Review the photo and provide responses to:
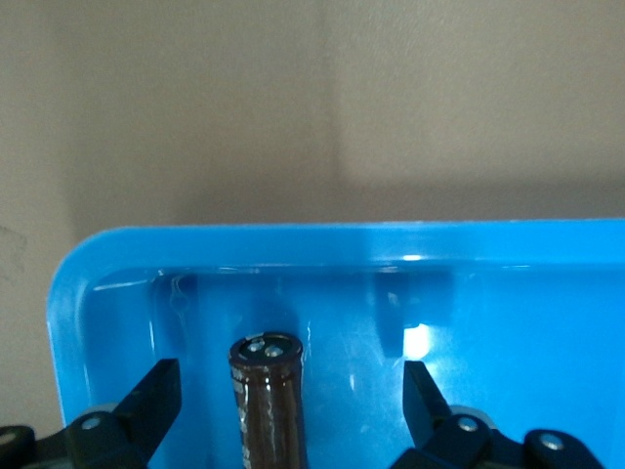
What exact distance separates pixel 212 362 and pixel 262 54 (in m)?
0.132

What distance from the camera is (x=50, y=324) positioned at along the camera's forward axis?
139 millimetres

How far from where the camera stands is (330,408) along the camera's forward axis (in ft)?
0.558

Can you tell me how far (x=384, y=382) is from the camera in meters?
0.166

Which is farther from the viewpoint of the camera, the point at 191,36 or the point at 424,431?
the point at 191,36

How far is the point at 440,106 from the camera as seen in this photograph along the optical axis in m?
0.145

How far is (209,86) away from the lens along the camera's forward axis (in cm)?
15.0

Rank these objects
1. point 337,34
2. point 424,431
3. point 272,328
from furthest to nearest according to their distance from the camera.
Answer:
point 272,328 > point 337,34 > point 424,431

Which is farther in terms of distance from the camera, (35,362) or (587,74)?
(35,362)

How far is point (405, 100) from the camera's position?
0.146 meters

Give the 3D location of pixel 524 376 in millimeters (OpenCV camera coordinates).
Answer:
(90, 59, 161)

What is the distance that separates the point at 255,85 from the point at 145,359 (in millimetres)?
125

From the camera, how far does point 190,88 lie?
0.150 m

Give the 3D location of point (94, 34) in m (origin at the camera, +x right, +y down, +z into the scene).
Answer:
(-0.088, -0.081, 0.149)

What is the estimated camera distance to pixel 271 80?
14.8cm

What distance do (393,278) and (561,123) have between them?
0.287 feet

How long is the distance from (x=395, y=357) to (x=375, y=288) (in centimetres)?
3.2
